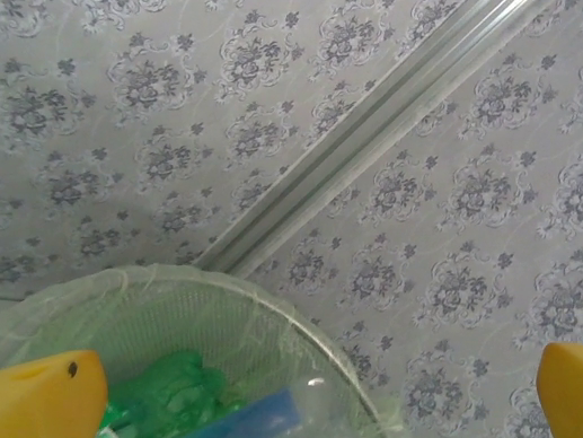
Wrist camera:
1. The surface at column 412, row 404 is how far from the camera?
about 14.7 inches
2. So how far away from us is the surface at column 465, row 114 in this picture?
about 15.7 inches
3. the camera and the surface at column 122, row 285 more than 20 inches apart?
no
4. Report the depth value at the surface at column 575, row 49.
about 13.5 inches
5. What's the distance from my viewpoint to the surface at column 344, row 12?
about 14.2 inches
